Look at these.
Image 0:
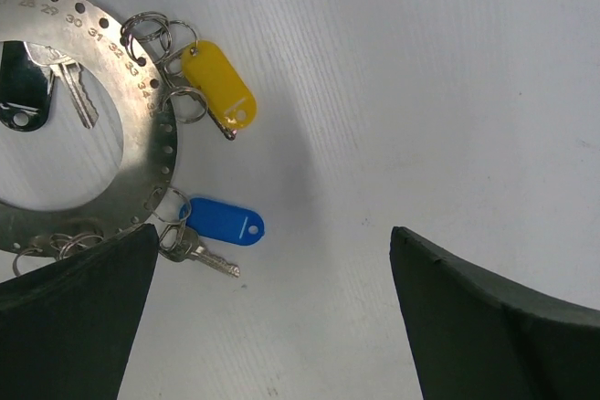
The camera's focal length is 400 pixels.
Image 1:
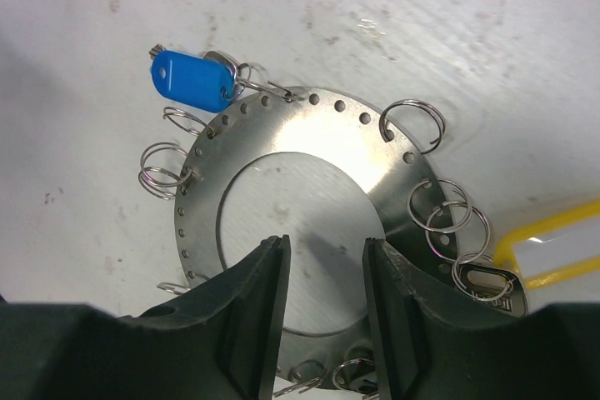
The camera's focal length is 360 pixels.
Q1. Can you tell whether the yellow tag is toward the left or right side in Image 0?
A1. left

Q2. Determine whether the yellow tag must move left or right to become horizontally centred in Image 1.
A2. left

